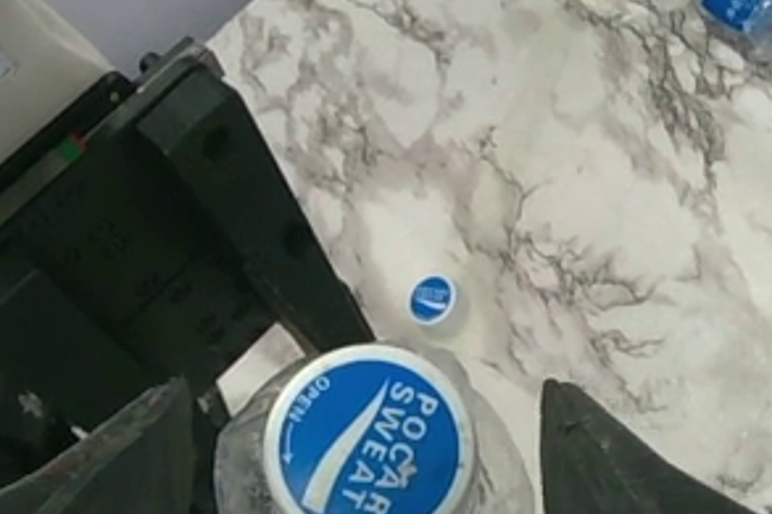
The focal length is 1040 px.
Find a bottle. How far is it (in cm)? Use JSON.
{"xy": [375, 499], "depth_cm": 13.6}
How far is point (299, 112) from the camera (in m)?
0.679
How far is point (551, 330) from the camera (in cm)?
51.6
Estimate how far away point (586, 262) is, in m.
0.522
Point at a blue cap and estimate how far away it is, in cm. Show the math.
Position in the image: (370, 428)
Opposite edges: (264, 458), (472, 458)
Span in the image = 472 - 264 = 208 px
Actual span ~ 2.8 cm
Depth = focal length * actual span / span in the image = 1040 * 2.8 / 208 = 14.0 cm
